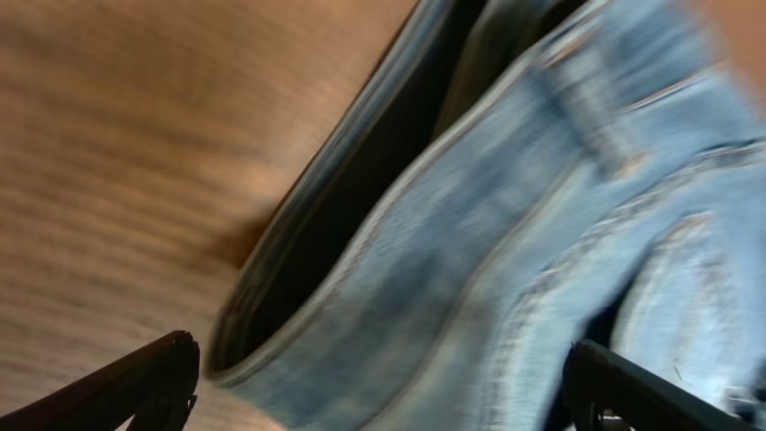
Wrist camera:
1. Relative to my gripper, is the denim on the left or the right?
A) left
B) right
B
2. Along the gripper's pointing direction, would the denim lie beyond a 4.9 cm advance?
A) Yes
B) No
B
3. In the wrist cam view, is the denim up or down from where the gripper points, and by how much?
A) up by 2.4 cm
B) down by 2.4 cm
A
